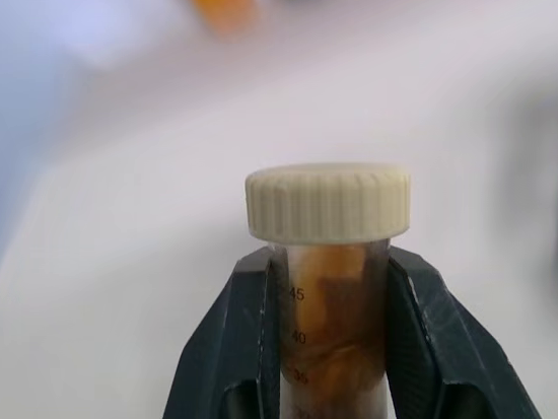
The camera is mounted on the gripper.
(1) Is the gap between the camera and point [324, 253] smaller than 4 centimetres? Answer yes or no.
Solution: no
(2) Is the gap between the camera and point [215, 306] smaller than 10 centimetres? Answer yes or no.
Solution: yes
(3) Is the gap between the camera and point [362, 361] smaller than 10 centimetres? Answer yes or no.
Solution: yes
